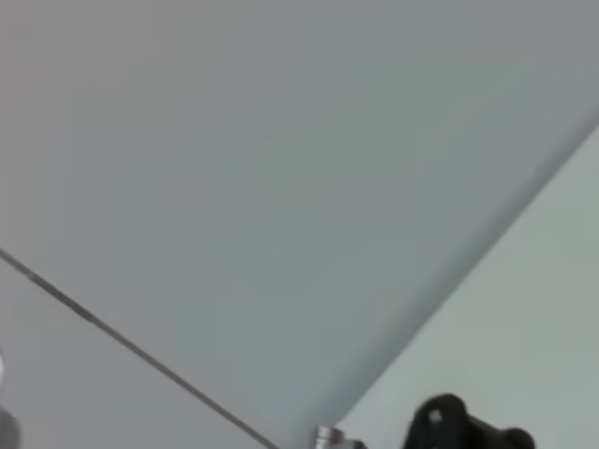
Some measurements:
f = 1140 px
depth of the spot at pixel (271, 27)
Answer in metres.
Approximately 0.689 metres

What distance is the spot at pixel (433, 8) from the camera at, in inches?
Approximately 28.2 inches

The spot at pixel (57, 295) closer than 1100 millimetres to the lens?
Yes

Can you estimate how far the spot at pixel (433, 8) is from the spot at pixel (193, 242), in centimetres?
Approximately 20.8 centimetres

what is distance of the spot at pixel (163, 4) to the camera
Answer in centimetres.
Approximately 66.8 centimetres

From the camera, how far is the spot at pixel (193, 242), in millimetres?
Approximately 707 millimetres

